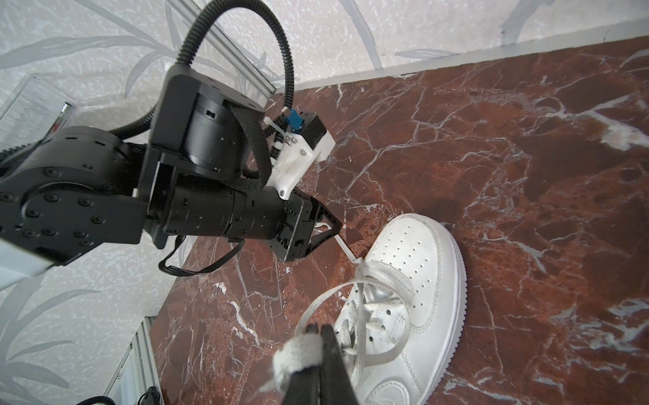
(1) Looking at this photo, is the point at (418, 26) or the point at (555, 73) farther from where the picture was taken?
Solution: point at (418, 26)
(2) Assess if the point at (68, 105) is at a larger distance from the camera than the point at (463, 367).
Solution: yes
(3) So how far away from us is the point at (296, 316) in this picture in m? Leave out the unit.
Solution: 0.338
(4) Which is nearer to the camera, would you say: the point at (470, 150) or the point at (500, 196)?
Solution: point at (500, 196)
